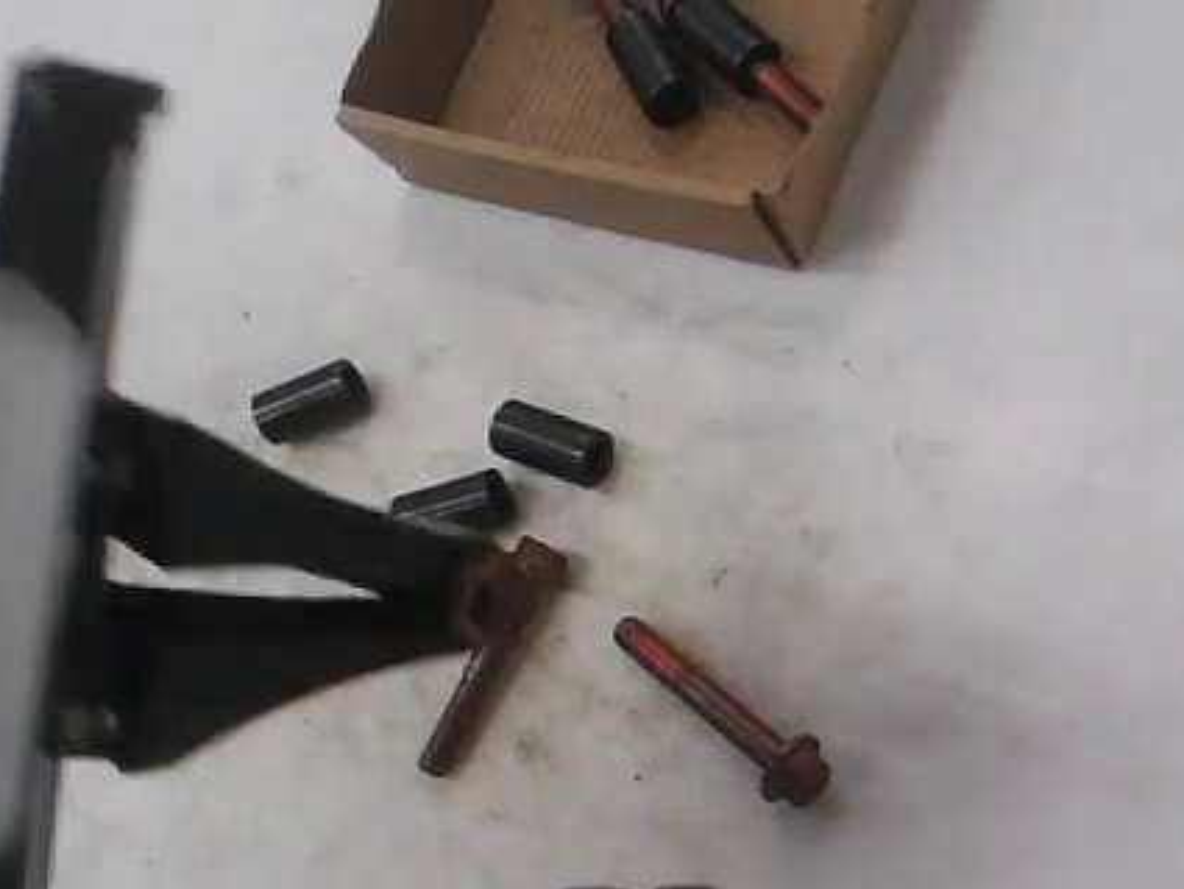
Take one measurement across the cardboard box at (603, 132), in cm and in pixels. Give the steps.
Actual size ~ 15.9 cm
Opposite edges: (349, 132), (859, 132)
Apparent size = 859 - 349 = 510 px
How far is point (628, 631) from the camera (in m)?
0.38
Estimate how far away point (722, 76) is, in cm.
41.0
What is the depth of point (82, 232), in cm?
20.8
